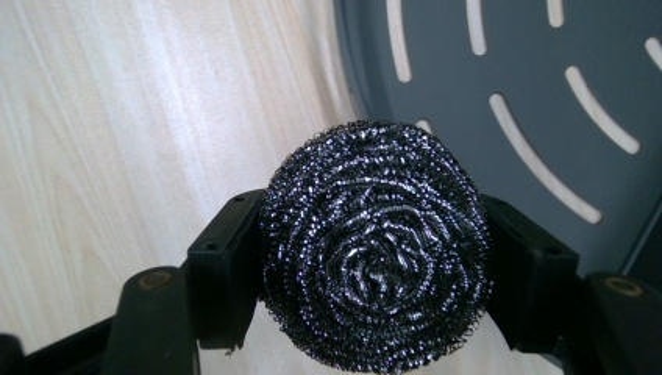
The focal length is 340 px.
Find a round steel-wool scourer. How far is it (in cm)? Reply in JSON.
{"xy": [378, 285], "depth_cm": 7.2}
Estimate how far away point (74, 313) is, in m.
0.191
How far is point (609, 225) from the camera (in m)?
0.181
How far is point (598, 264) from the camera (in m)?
0.183
